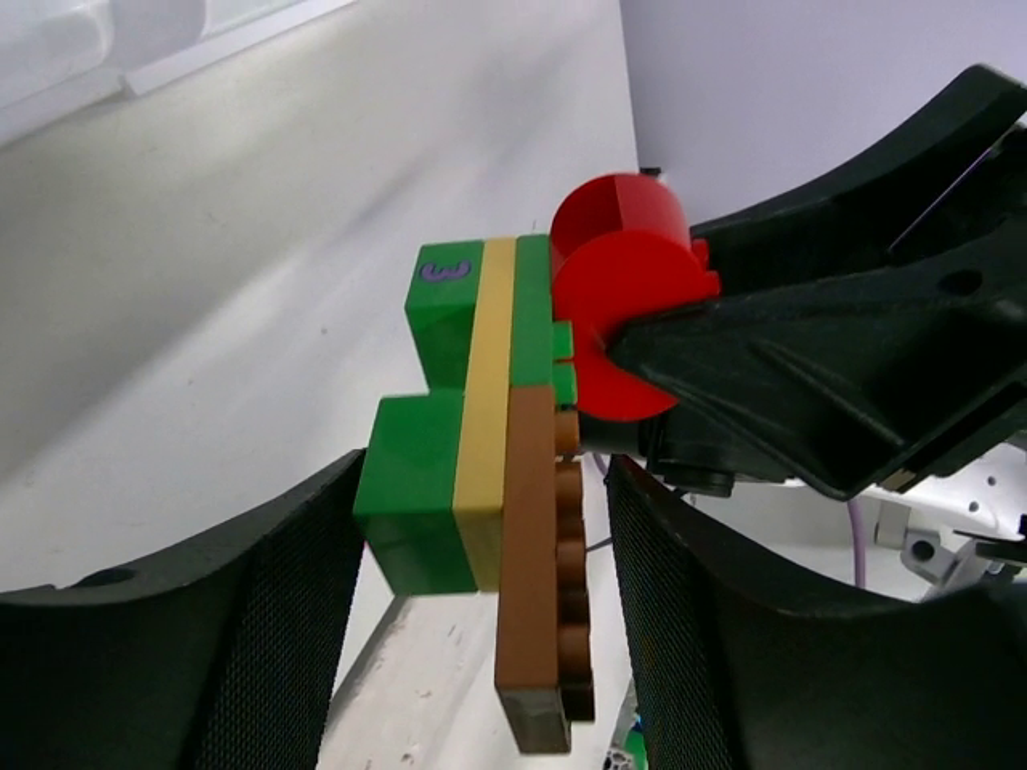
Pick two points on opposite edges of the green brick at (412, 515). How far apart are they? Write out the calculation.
Real size ~ 4.2 cm
Edge pixels: (405, 397), (418, 594)
Apparent size = sqrt((418 - 405)**2 + (594 - 397)**2) = 197 px
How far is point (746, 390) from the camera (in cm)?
16.6
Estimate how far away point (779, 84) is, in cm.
52.0
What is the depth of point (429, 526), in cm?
11.6
